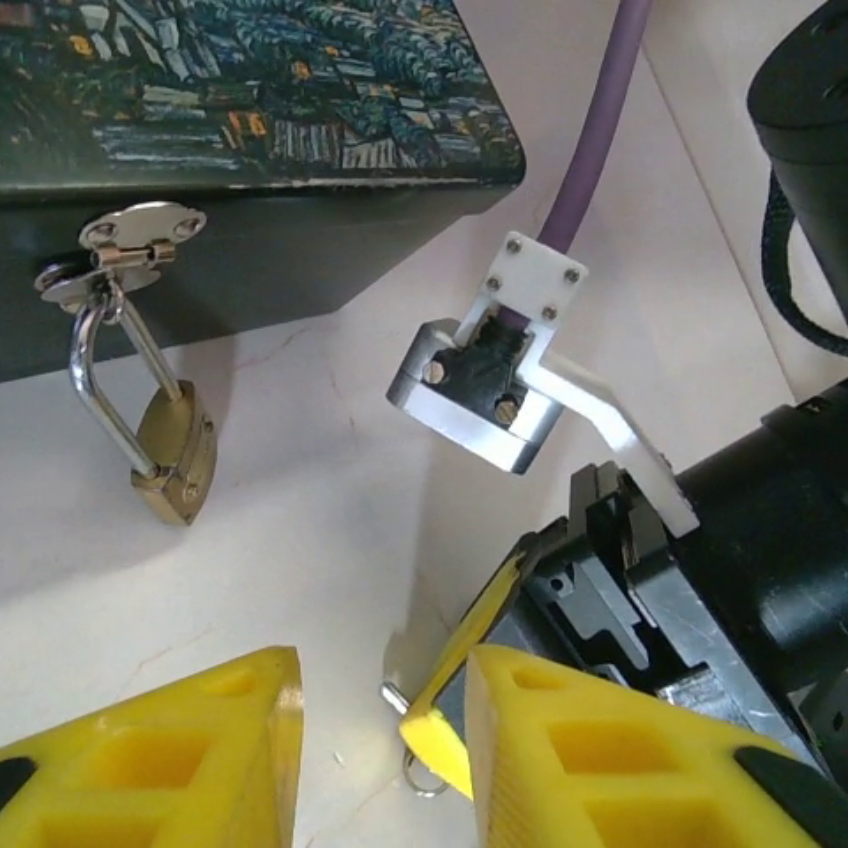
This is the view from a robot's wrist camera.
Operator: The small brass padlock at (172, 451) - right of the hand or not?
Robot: No.
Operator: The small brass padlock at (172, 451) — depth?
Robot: It's 16.3 centimeters away.
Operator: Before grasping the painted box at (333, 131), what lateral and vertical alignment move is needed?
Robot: Correction is 1.1 centimeters left and 6.2 centimeters up.
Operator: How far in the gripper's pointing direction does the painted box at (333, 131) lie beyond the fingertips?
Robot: Still 8.8 centimeters.
